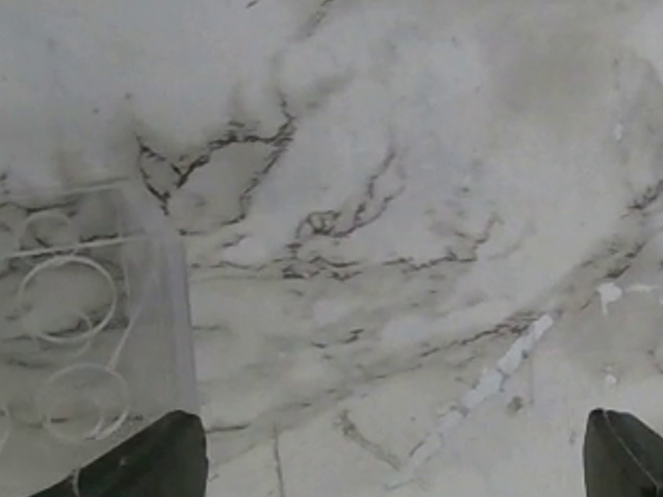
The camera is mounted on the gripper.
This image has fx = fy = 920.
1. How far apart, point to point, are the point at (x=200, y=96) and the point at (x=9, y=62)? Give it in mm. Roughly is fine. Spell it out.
thirty-three millimetres
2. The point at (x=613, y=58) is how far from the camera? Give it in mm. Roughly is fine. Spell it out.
two hundred ten millimetres
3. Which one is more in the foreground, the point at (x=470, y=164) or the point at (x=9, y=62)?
the point at (x=9, y=62)
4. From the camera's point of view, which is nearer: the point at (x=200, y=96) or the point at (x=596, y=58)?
the point at (x=200, y=96)
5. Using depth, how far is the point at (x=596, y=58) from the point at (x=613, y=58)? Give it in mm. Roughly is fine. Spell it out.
five millimetres
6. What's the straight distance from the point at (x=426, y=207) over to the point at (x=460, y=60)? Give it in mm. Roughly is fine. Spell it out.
thirty-three millimetres
